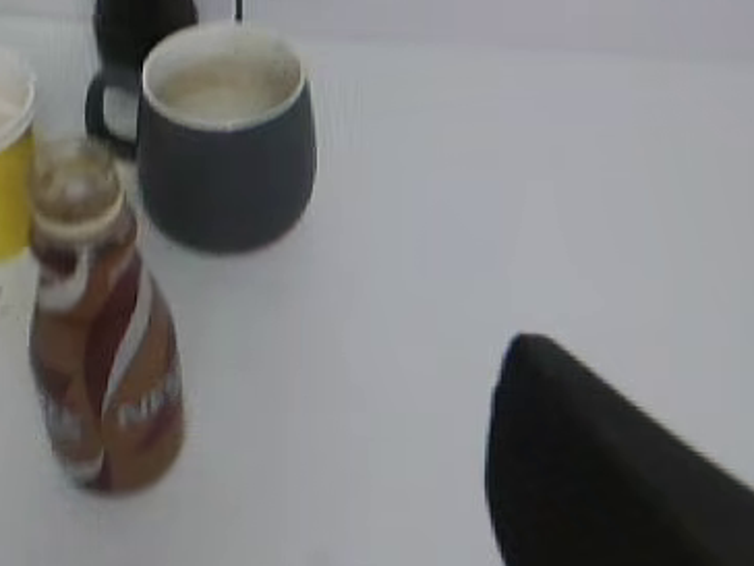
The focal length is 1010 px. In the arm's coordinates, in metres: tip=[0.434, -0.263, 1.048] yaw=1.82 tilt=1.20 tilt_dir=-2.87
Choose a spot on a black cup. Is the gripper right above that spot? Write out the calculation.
Black cup: at (226, 131)
Going straight down, the gripper lands: below the image
Error right in the image ≈ -0.007 m
Error up in the image ≈ 0.263 m
Image right, in the arm's axes = (cos(yaw), sin(yaw)) = (cos(1.82), sin(1.82)) = (-0.247, 0.969)
Image up, in the arm's axes = (-sin(yaw), cos(yaw)) = (-0.969, -0.247)
Move = error right × image right + error up × image up = -0.007 × (-0.247, 0.969) + 0.263 × (-0.969, -0.247) = (-0.253, -0.072) m
Target = tip + move = (0.434, -0.263) + (-0.253, -0.072) = (0.181, -0.335) m
Distance to move = √((-0.253)² + (-0.072)²) = 0.263 m
Lined up (within 0.02 m)? 0.263 ≥ 0.02, so no
